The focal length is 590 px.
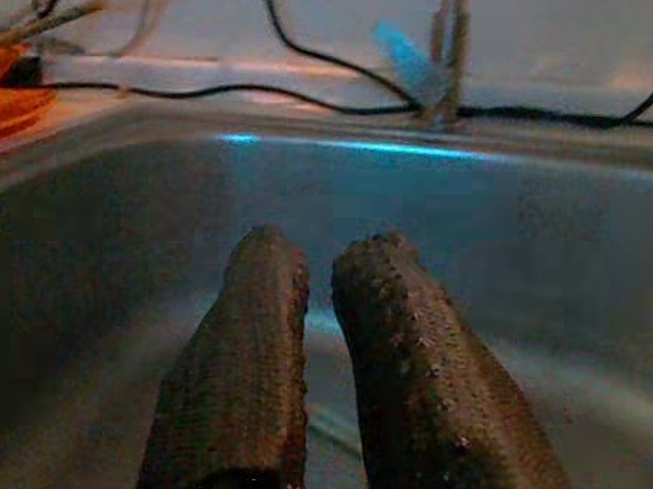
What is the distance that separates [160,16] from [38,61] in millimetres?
131

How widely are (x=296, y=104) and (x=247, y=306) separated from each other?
0.42 metres

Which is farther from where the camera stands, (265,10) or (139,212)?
(265,10)

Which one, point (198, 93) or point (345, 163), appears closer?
point (345, 163)

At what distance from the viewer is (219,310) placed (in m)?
0.08

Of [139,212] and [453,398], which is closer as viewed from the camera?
[453,398]

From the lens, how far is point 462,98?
1.497ft

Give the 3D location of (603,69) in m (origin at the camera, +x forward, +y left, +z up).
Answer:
(0.433, -0.205, 0.130)

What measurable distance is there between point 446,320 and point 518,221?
0.34 m

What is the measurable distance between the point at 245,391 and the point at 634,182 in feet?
1.20

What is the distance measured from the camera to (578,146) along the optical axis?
1.268 ft

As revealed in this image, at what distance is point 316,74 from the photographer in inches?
18.45

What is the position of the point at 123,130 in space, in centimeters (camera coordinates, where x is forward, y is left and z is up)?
(41.1, 15.1, 8.4)

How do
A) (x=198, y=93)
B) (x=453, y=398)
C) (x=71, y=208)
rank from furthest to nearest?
(x=198, y=93), (x=71, y=208), (x=453, y=398)

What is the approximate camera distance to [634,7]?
41.1cm

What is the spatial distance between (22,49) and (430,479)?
409 mm

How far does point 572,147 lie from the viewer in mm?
386

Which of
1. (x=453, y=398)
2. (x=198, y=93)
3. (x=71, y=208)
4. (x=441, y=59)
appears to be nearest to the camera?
(x=453, y=398)

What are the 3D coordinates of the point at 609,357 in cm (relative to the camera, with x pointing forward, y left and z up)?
(39.7, -18.6, -7.4)

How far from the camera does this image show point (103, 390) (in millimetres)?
374

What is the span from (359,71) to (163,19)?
7.27 inches

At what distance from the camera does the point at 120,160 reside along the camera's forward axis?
38.8cm

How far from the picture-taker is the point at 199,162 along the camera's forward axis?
1.369 feet
